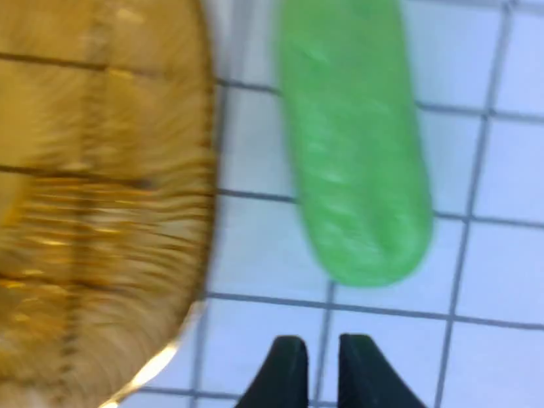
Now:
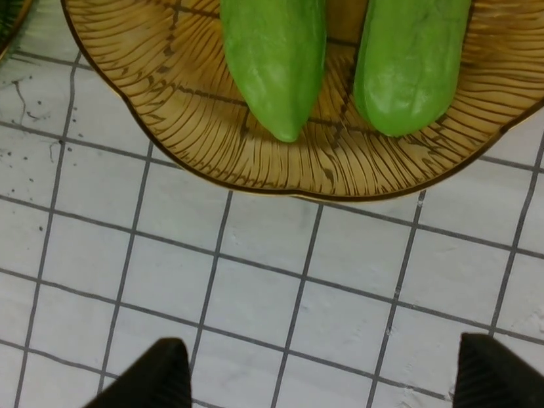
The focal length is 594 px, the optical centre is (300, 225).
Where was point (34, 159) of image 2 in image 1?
out of view
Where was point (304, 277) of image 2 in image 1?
out of view
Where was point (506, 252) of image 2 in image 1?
out of view
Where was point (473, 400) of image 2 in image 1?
on the gripper
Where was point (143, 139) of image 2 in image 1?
out of view
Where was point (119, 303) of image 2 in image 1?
out of view
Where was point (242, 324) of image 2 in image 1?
out of view
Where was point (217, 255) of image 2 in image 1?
out of view
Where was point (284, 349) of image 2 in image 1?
out of view
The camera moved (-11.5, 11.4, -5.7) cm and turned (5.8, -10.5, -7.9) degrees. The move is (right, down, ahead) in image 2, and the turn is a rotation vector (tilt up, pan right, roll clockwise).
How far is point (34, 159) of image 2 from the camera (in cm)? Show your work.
Same point in image 1: out of view, so can't triangulate
Estimated depth: about 32.9 cm
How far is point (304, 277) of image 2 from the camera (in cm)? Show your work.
Same point in image 1: out of view, so can't triangulate
Estimated depth: about 30.9 cm
